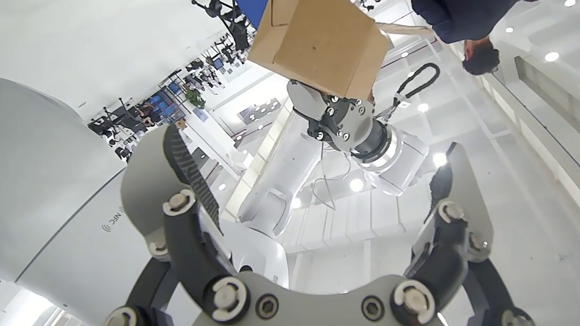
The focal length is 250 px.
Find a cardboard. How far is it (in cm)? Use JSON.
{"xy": [316, 38], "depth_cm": 20.6}
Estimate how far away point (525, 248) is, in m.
4.10
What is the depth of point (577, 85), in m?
3.97
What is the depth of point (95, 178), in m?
0.34
